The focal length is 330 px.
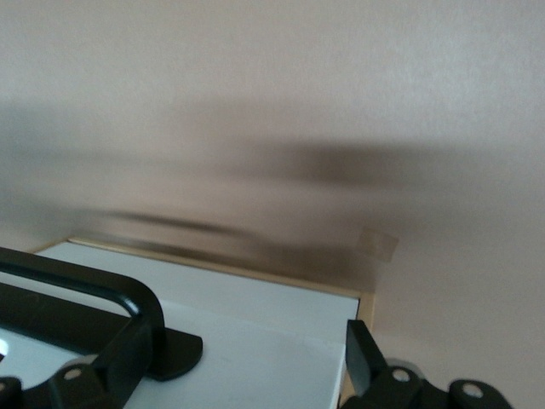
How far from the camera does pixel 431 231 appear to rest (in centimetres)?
24.9

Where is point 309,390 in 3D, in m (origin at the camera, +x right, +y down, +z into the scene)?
(0.018, 0.096, 0.171)

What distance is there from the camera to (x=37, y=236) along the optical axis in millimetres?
396

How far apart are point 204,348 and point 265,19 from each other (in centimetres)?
23.4

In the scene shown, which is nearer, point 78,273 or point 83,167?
point 78,273

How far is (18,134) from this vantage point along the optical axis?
0.360 meters

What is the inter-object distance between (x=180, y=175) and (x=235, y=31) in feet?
0.435

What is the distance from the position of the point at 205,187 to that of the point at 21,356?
0.575ft

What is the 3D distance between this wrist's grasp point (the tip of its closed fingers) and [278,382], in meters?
0.038

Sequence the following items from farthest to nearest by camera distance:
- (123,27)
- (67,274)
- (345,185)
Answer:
(123,27) > (345,185) > (67,274)

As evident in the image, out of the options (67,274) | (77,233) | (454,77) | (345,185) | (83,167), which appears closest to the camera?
(67,274)

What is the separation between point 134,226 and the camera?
34.2cm

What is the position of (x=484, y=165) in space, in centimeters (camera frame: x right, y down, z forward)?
(14.5, -2.8, 22.6)

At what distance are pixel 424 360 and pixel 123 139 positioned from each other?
1.116 feet

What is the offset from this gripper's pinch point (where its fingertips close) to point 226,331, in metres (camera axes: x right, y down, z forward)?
(-0.020, 0.020, 0.045)

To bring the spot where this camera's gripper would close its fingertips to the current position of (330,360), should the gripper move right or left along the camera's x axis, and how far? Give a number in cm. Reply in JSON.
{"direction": "right", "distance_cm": 4.4}

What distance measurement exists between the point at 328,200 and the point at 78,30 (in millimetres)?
276

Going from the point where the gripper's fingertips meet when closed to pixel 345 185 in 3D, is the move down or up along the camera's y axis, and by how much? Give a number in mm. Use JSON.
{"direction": "up", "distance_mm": 76}

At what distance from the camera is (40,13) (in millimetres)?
309

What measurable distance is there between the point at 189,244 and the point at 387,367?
248mm

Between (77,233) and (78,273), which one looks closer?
(78,273)

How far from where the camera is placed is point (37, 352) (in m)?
0.179

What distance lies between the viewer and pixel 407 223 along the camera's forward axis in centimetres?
25.3

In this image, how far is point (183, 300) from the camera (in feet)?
0.843

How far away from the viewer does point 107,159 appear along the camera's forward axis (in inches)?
12.99

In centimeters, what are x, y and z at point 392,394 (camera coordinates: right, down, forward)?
(3.4, 5.5, 9.5)
